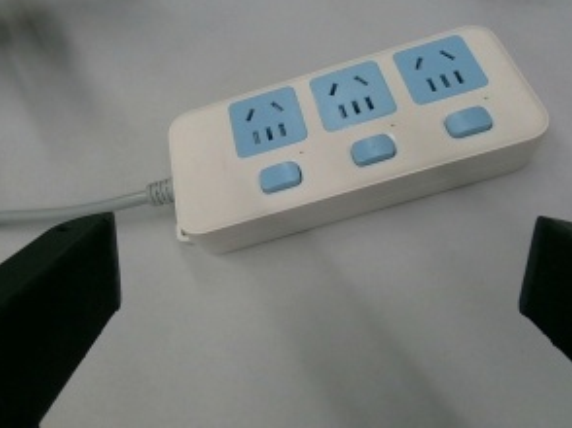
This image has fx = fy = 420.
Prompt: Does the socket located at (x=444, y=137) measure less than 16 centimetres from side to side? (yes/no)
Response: Yes

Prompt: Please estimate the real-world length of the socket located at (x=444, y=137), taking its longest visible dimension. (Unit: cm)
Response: 16.3 centimetres

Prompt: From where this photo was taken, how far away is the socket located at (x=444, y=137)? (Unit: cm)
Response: 18.0 centimetres

